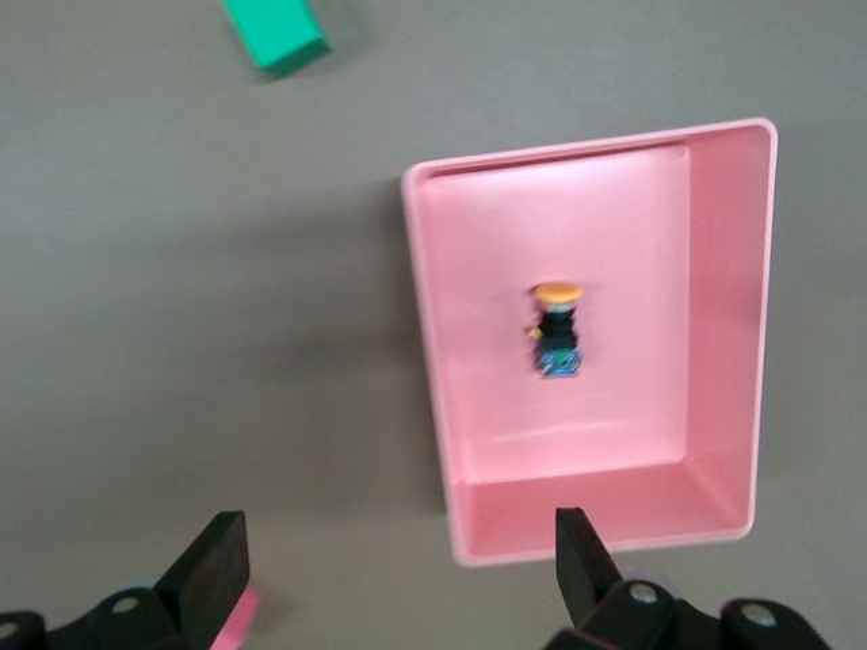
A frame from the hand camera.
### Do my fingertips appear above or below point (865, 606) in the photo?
Above.

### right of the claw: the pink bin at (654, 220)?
Yes.

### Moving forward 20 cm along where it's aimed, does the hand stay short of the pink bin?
Yes.

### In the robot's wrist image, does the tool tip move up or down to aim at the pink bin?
Up.

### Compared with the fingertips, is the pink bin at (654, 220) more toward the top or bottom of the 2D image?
Top.

